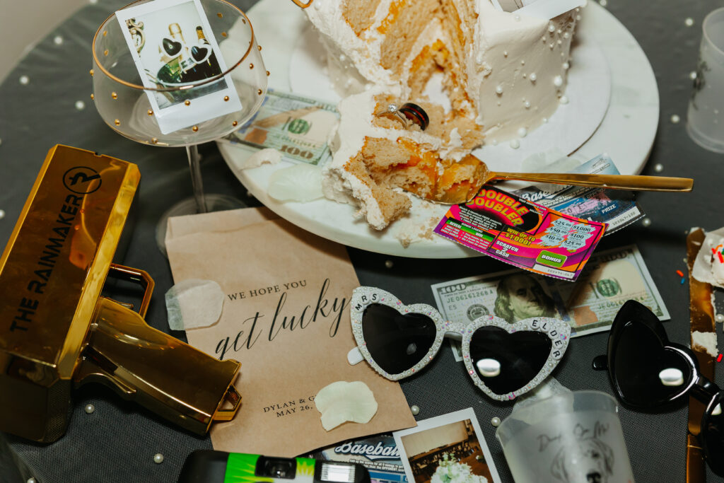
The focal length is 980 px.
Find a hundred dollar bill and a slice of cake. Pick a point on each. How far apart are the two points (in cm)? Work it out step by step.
Hundred dollar bill: at (555, 295), depth ≈ 66.3 cm
Slice of cake: at (397, 157), depth ≈ 62.8 cm
Gap across the image ≈ 14.1 cm
Depth gap = 66.3 − 62.8 = 3.5 cm
Distance = √(gap across the image² + depth gap²) = √(14.1² + 3.5²) = 14.5 cm
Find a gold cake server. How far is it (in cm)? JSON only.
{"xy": [551, 178], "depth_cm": 64.4}
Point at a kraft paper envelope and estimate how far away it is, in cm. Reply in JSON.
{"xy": [278, 330], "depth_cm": 64.9}
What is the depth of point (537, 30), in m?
0.64
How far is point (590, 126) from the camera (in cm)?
68.2
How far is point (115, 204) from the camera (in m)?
0.61
